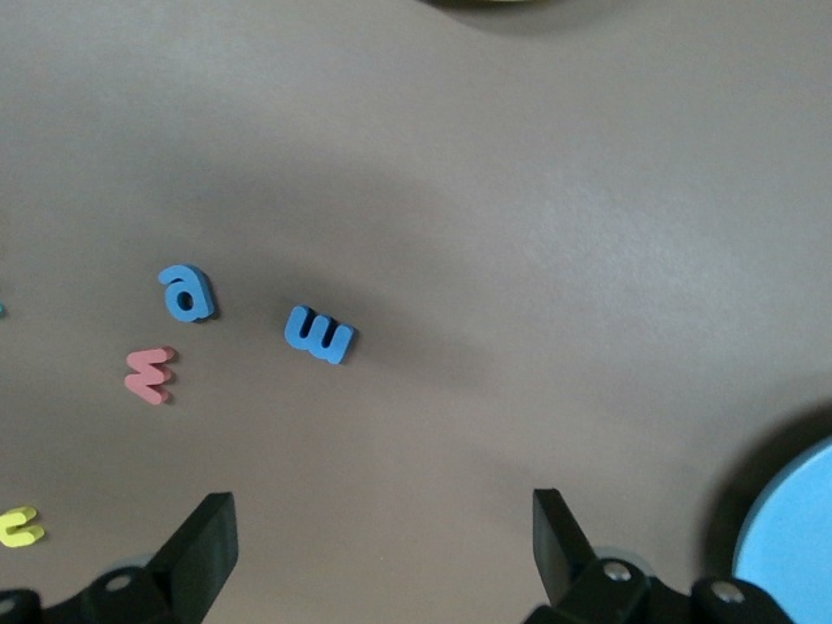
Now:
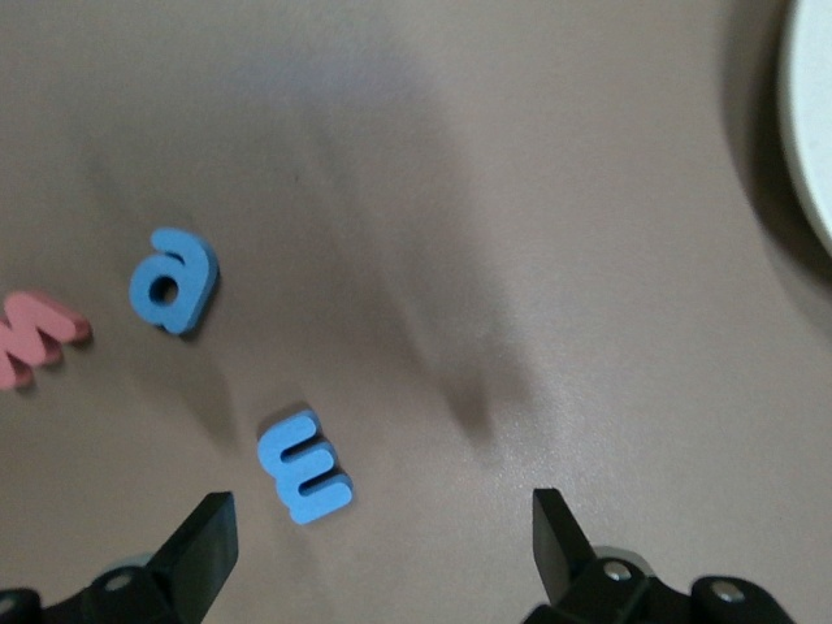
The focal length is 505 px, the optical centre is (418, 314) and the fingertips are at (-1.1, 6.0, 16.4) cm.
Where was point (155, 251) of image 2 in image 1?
[165, 284]
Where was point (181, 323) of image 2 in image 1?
[205, 311]
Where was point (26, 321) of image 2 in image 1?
[143, 364]
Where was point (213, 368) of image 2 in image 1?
[239, 323]
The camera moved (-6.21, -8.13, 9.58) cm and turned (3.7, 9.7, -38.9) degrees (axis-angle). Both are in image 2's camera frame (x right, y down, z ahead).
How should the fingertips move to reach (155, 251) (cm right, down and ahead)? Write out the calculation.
Same point in image 1: (165, 284)
Lens distortion: small
Corrected for the turn = (165, 284) rotated by (-3.7, -9.7, 38.9) degrees = (132, 119)
Disparity in y = 119 - 251 = -132 px
Pixels from centre = 119 - 314 = -195 px
Depth = (focal length × move down - pixels from centre × move ahead) / disparity = (505 × (-8.13) - (-195) × 9.58) / (-132) = (-4105.65 - (-1868.1)) / (-132) = -2237.55 / (-132) = 17.0 cm
Right of the camera = (x - centre x) × depth / focal length = (155 - 418) × 17.0 / 505 = -8.9 cm
Down from the camera = (y - centre y) × depth / focal length = (251 - 314) × 17.0 / 505 = -2.1 cm
From the fingertips = (right, down, depth) - fingertips = (-8.9, -2.1, 17.0) - (-1.1, 6.0, 16.4) = (-7.8, -8.1, 0.6) cm
If I closed now, would that point be between the fingertips? no
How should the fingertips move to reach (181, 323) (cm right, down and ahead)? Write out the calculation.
Same point in image 1: (205, 311)
Lens distortion: small
Corrected for the turn = (205, 311) rotated by (-3.7, -9.7, 38.9) degrees = (148, 169)
Disparity in y = 169 - 323 = -154 px
Pixels from centre = 169 - 314 = -145 px
Depth = (focal length × move down - pixels from centre × move ahead) / disparity = (505 × (-8.13) - (-145) × 9.58) / (-154) = (-4105.65 - (-1389.1)) / (-154) = -2716.55 / (-154) = 17.6 cm
Right of the camera = (x - centre x) × depth / focal length = (181 - 418) × 17.6 / 505 = -8.3 cm
Down from the camera = (y - centre y) × depth / focal length = (323 - 314) × 17.6 / 505 = 0.3 cm
From the fingertips = (right, down, depth) - fingertips = (-8.3, 0.3, 17.6) - (-1.1, 6.0, 16.4) = (-7.2, -5.7, 1.2) cm
If I closed now, would that point be between the fingertips? no
